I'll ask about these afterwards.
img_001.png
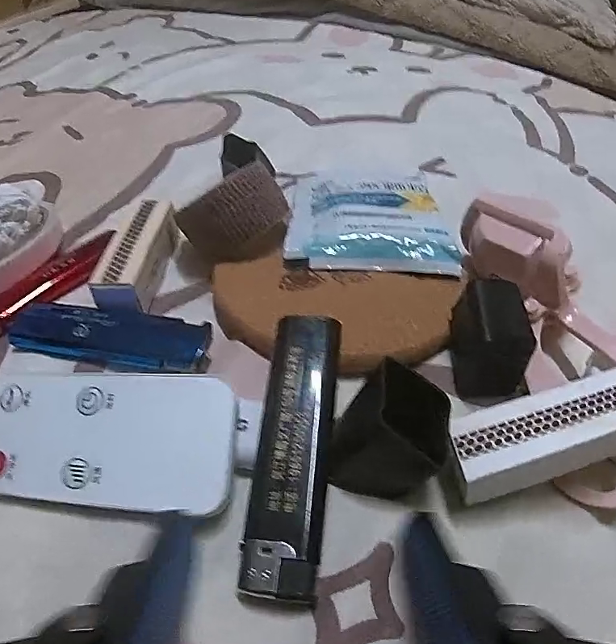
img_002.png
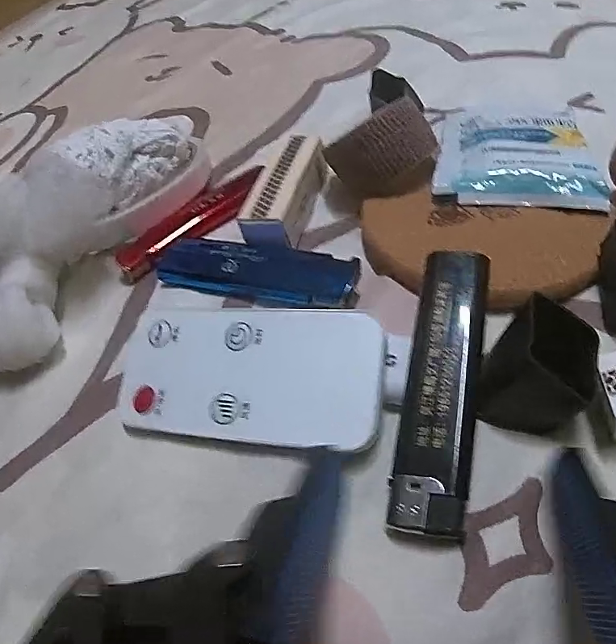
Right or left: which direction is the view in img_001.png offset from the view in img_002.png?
right

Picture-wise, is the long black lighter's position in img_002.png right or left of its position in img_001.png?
right

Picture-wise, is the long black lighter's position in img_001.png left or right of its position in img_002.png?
left

